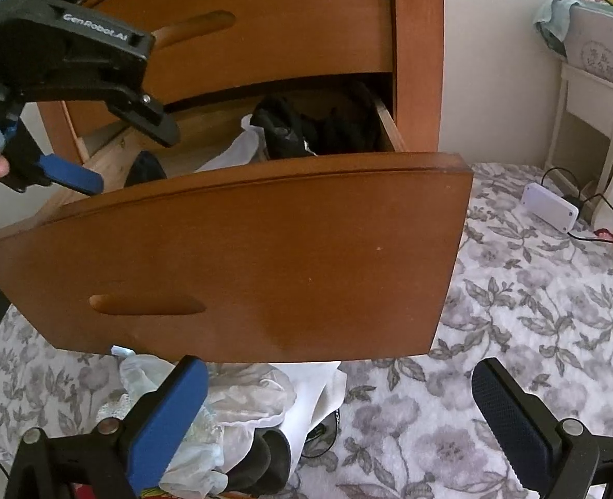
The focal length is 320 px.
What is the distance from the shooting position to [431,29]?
22.0 centimetres

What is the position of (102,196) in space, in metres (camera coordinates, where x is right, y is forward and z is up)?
(-0.111, 0.145, 0.029)

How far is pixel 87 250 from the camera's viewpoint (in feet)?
0.518

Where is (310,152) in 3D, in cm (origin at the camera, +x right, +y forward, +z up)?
(0.2, 25.6, 8.0)

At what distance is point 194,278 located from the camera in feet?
0.547

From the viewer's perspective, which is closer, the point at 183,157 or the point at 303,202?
the point at 303,202

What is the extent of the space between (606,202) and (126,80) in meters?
0.699

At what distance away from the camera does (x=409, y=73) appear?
25.2cm

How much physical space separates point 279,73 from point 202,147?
20.2cm

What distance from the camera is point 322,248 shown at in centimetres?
14.9

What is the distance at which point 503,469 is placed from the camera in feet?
0.693

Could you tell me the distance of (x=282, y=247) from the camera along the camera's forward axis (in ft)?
0.491

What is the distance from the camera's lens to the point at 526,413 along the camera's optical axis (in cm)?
5.6

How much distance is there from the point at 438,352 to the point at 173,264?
0.988 ft

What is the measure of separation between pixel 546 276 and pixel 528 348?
142 millimetres

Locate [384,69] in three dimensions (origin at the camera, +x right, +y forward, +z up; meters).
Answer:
(0.069, 0.259, 0.171)

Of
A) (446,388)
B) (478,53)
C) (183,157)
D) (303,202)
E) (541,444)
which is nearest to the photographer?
(541,444)

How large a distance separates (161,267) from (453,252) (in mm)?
154

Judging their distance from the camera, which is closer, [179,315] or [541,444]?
[541,444]

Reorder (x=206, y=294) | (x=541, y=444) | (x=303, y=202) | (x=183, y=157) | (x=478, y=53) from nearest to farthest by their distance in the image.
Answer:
(x=541, y=444)
(x=303, y=202)
(x=206, y=294)
(x=183, y=157)
(x=478, y=53)

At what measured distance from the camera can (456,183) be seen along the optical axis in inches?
4.72

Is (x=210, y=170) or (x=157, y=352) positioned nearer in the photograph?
(x=210, y=170)

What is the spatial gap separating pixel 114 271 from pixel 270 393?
164mm
